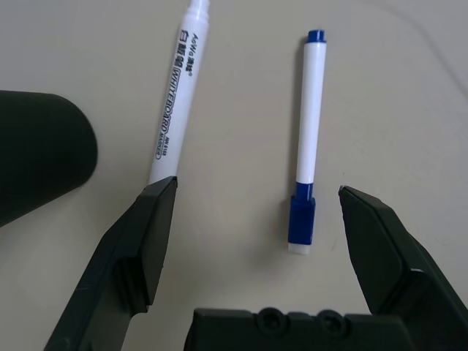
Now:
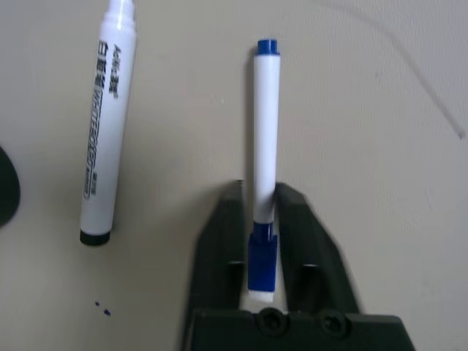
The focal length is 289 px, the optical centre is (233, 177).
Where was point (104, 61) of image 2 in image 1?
[184, 46]
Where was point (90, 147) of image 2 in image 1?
[165, 116]
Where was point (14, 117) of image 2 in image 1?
[100, 91]
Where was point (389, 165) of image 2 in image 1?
[412, 140]
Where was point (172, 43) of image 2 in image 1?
[236, 33]
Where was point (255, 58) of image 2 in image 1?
[305, 45]
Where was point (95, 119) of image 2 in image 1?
[172, 93]
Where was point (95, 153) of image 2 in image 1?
[169, 121]
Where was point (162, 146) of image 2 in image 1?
[220, 118]
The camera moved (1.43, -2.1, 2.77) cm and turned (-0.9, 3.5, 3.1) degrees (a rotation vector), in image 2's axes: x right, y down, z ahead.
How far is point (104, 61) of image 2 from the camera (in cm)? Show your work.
Match in image 1: (184, 46)
Lens distortion: small
Corrected for the turn = (184, 46) rotated by (0.9, -3.5, -3.1) degrees = (158, 42)
Disparity in x = 158 - 104 = 54 px
Pixels from centre = 158 - 233 = -75 px
Depth = (focal length · move right - pixels from centre · move ahead) / disparity = (289 · 1.43 - (-75) · 2.77) / 54 = (413.27 - (-207.75)) / 54 = 621.02 / 54 = 11.5 cm
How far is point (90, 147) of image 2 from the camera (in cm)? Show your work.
Match in image 1: (165, 116)
Lens distortion: small
Corrected for the turn = (165, 116) rotated by (0.9, -3.5, -3.1) degrees = (142, 115)
Disparity in x = 142 - 90 = 52 px
Pixels from centre = 142 - 233 = -91 px
Depth = (focal length · move right - pixels from centre · move ahead) / disparity = (289 · 1.43 - (-91) · 2.77) / 52 = (413.27 - (-252.07)) / 52 = 665.34 / 52 = 12.8 cm
